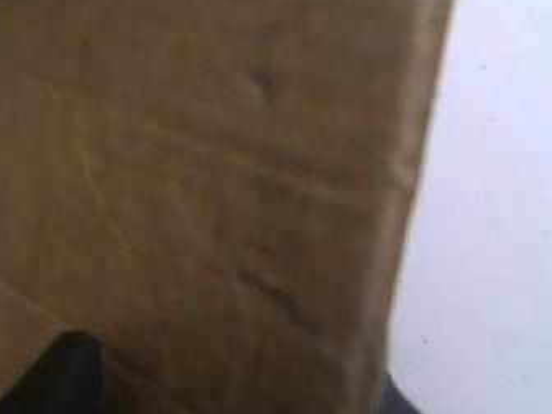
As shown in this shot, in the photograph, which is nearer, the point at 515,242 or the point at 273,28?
the point at 273,28

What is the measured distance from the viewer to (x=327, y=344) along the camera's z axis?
0.090m

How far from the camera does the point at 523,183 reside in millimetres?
202

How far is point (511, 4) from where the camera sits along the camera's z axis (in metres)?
0.195

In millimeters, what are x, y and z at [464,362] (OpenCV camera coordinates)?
(46, 38, 208)

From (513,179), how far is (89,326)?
0.382ft

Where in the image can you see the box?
(214, 119)

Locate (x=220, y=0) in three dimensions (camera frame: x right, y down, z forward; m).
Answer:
(-0.007, -0.027, 0.104)

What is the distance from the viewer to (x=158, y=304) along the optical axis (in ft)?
0.374

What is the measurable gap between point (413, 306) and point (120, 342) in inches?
3.95

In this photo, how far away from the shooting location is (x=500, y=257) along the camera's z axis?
0.205 m

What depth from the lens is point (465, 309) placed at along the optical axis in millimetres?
206

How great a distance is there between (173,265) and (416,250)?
4.02 inches

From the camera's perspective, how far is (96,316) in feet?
0.417

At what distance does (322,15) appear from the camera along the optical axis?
0.090 metres

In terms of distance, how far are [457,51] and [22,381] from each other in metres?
0.135

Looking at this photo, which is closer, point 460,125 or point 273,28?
point 273,28
